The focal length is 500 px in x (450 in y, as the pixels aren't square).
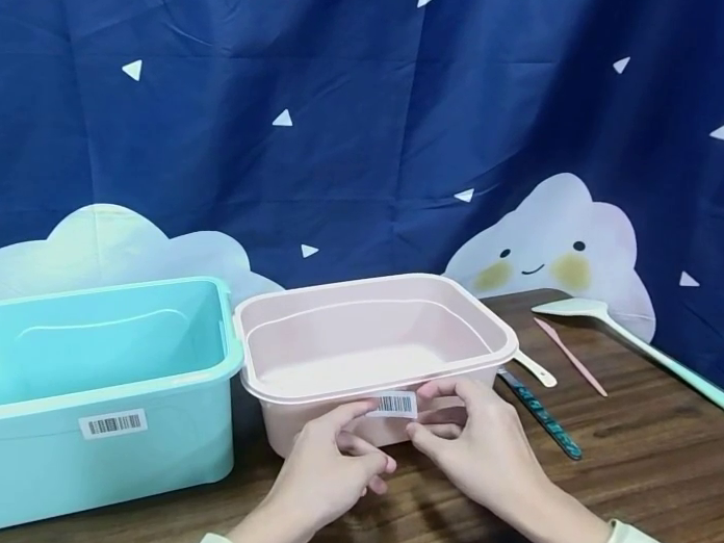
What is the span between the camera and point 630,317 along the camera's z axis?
2.467 feet

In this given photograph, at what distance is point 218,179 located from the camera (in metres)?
0.602

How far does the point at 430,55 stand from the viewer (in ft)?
1.938

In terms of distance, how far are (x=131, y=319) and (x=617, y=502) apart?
21.62 inches

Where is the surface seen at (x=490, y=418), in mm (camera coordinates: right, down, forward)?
(97, 123, 389)

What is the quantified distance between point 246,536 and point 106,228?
41.4cm

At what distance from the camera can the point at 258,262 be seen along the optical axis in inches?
27.39

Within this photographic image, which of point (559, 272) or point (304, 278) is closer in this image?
point (304, 278)

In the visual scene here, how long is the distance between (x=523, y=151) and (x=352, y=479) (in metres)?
0.504

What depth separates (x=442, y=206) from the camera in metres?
0.683

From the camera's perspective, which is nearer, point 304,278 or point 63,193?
point 63,193

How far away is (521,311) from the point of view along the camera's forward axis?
31.88 inches

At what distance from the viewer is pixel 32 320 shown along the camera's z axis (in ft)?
1.817

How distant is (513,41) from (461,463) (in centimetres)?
51.6

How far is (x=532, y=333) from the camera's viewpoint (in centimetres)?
75.6

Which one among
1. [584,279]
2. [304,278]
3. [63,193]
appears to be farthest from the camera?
[584,279]

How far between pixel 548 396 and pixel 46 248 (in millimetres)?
633

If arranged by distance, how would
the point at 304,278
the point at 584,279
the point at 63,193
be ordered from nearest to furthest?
1. the point at 63,193
2. the point at 304,278
3. the point at 584,279

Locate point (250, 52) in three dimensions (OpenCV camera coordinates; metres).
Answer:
(-0.124, -0.269, 0.534)

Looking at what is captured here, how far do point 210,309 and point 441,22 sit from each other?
1.540 feet

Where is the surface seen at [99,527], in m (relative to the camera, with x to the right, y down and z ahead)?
(-0.245, 0.264, 0.459)

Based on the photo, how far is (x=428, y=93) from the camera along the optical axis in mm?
612

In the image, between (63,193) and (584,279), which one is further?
(584,279)
